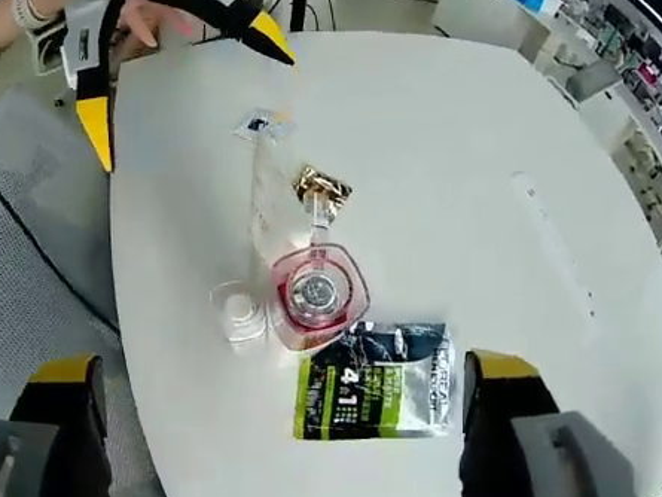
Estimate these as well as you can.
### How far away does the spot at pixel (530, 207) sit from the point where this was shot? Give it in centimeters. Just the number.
42

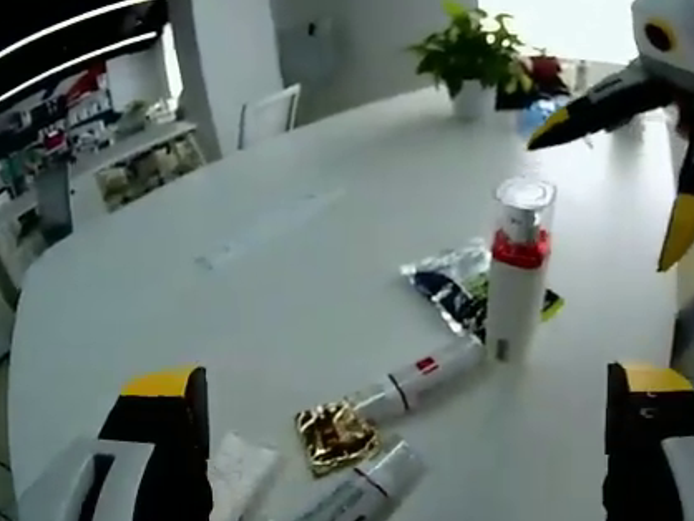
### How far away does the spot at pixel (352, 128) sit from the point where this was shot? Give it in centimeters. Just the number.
105

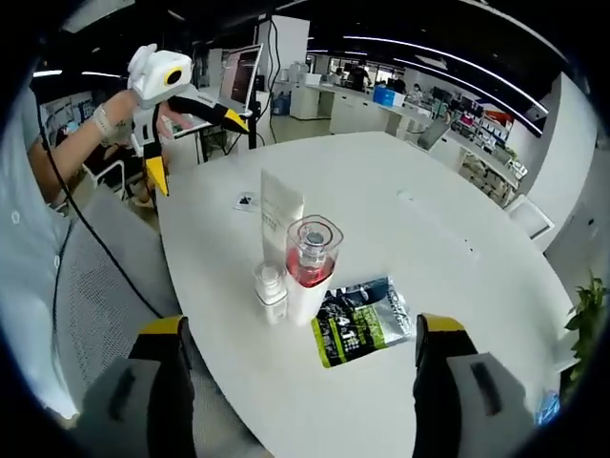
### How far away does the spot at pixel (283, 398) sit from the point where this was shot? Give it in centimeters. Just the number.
18

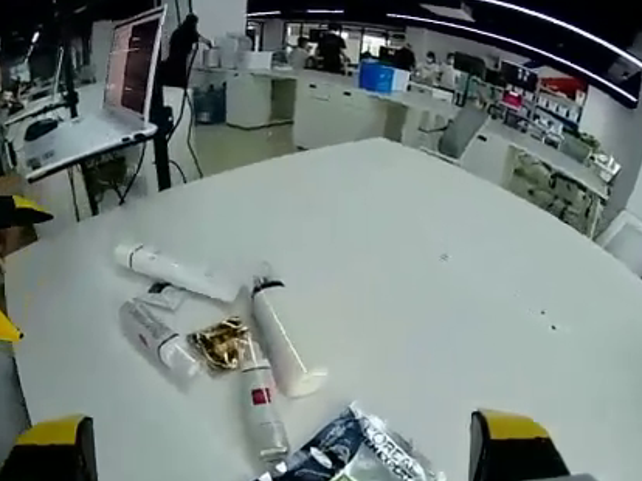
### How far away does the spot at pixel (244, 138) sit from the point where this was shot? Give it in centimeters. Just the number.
327

